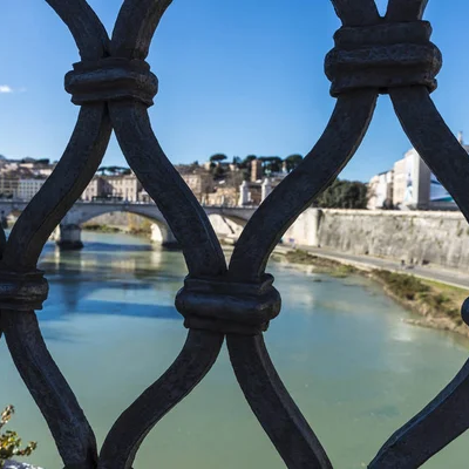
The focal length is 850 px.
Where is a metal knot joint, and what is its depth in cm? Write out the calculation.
Position in the image: (382, 58)
Opposite edges: (325, 63), (439, 52)
Apparent size = √((439 - 325)² + (63 - 52)²) = 115 px
True size ≈ 9.1 cm
Distance = focal length · true size / apparent size = 850 · 9.1 / 115 = 67.3 cm
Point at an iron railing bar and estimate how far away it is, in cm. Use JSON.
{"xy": [467, 190], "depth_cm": 67.1}
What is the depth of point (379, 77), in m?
0.673
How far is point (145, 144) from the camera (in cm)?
67.9
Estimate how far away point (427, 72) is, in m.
0.672
